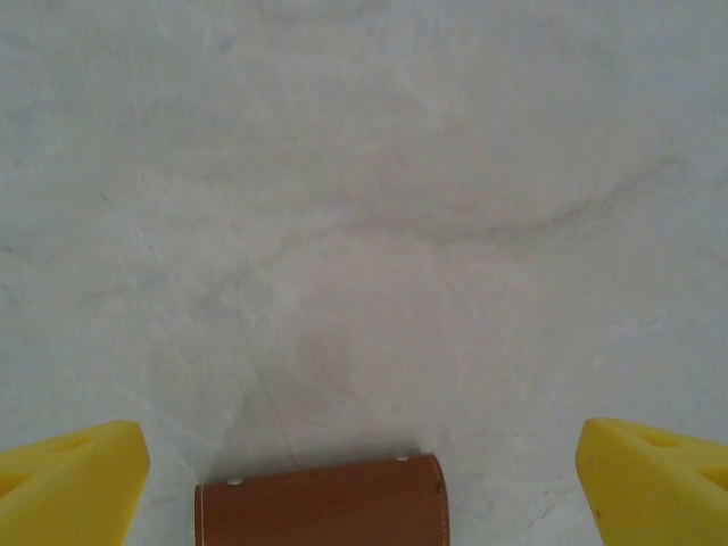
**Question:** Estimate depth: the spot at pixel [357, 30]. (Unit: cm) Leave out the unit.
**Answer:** 22.2

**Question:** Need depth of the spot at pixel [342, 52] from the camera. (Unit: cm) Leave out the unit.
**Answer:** 21.9

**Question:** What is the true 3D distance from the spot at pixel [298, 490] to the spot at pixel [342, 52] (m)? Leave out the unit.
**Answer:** 0.202

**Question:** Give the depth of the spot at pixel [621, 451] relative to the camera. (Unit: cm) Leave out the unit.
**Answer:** 7.9

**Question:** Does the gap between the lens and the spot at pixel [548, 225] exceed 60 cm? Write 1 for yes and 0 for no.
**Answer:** 0

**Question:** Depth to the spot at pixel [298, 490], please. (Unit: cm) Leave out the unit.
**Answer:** 18.3

